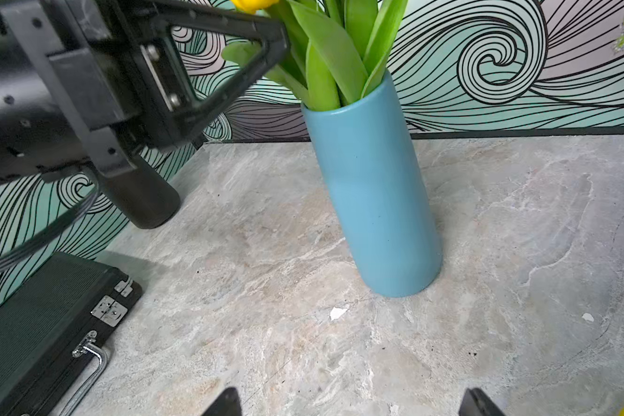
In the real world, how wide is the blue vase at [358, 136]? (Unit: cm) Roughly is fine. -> 8 cm
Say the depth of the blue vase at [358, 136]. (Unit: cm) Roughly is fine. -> 23 cm
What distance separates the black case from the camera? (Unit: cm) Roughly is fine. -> 40 cm
